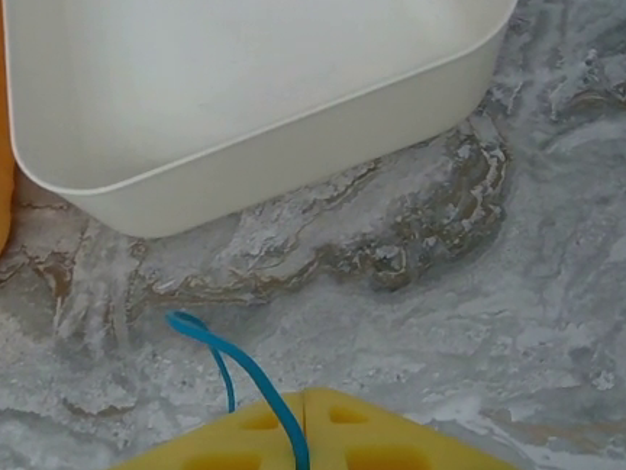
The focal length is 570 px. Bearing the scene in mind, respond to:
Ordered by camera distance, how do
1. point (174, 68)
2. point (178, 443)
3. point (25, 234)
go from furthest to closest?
point (174, 68), point (25, 234), point (178, 443)

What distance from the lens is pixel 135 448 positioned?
27.4cm

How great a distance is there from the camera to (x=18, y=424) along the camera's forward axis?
288 mm

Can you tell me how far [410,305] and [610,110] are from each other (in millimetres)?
153

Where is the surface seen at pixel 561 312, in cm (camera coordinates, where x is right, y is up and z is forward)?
(11.5, -3.6, 26.7)

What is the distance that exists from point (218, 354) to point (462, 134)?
17.7 centimetres

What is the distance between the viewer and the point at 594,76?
0.314 meters

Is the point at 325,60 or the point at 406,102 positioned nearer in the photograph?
the point at 406,102

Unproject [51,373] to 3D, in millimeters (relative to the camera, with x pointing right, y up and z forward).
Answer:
(-138, -73, 297)

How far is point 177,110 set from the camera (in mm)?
349

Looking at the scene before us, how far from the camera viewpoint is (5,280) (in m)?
0.324

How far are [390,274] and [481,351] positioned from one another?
0.184 feet

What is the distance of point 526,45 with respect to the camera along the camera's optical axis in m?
0.330

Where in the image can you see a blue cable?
[270,392]

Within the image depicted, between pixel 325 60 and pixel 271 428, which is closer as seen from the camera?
pixel 271 428

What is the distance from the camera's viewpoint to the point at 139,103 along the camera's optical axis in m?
0.356

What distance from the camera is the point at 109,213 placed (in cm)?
26.9

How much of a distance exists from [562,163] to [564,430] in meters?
0.133
